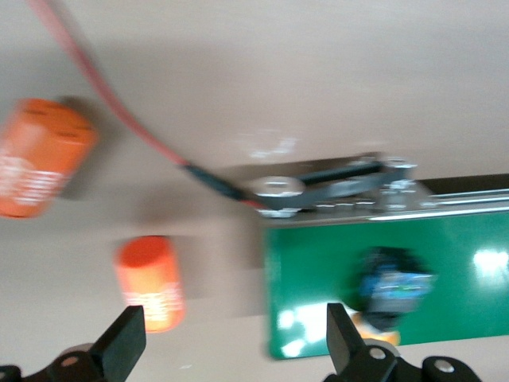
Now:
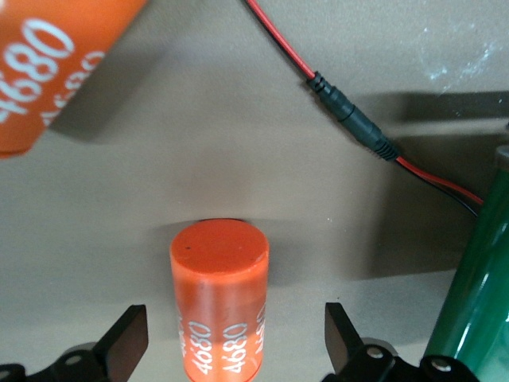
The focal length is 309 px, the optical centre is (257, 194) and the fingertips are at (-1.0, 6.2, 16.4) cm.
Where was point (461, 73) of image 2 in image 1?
[274, 153]
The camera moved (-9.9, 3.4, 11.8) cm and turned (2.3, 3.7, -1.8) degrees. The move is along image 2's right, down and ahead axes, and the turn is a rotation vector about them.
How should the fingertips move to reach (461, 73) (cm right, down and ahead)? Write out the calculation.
Same point in image 1: (274, 153)
Lens distortion: small
With the camera's turn undone = (274, 153) rotated by (-2.3, -3.7, 1.8) degrees = (255, 166)
Disparity in x = 255 - 461 = -206 px
Pixels from centre = 255 - 257 = -2 px
Depth = (focal length × move right - pixels from centre × move ahead) / disparity = (309 × (-9.9) - (-2) × 11.8) / (-206) = (-3059.1 - (-23.6)) / (-206) = -3035.5 / (-206) = 14.7 cm
Right of the camera ≈ 9.8 cm
Down from the camera ≈ -5.9 cm
From the fingertips = (right, down, depth) - fingertips = (9.8, -5.9, 14.7) - (-1.0, 6.2, 16.4) = (10.8, -12.1, -1.7) cm
Between the fingers? no
